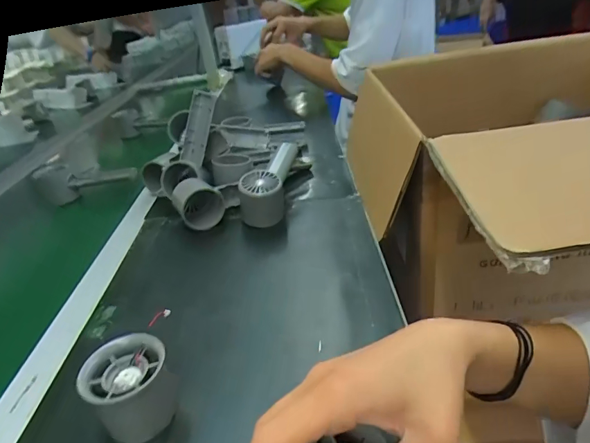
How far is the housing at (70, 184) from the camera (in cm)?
69.0
